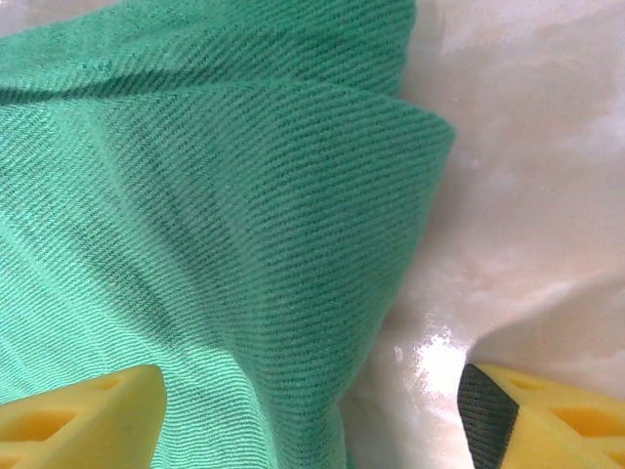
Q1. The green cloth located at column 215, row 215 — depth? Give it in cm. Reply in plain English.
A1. Along the camera's viewing axis, the green cloth located at column 215, row 215 is 9.5 cm out.

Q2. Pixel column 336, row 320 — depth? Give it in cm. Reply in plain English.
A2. Along the camera's viewing axis, pixel column 336, row 320 is 8.5 cm out.

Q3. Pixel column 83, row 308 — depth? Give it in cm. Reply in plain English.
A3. Along the camera's viewing axis, pixel column 83, row 308 is 12.0 cm out.

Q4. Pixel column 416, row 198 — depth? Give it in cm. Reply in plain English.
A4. Along the camera's viewing axis, pixel column 416, row 198 is 8.3 cm out.

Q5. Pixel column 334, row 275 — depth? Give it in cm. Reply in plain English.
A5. Along the camera's viewing axis, pixel column 334, row 275 is 8.2 cm out.

